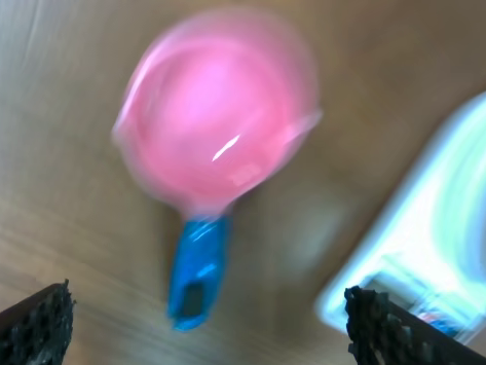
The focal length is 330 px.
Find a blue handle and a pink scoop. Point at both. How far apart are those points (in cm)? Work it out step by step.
Blue handle: at (199, 262), depth: about 16.8 cm
Pink scoop: at (220, 112), depth: about 16.3 cm
Offset in the image plane: about 7.5 cm
Depth offset = 16.8 - 16.3 = 0.5 cm
Total distance = sqrt(offset in the image plane^2 + depth offset^2) = sqrt(7.5^2 + 0.5^2) = 7.5 cm
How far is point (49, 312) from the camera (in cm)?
8.4
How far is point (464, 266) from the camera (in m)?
0.22
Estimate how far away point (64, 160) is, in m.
0.16
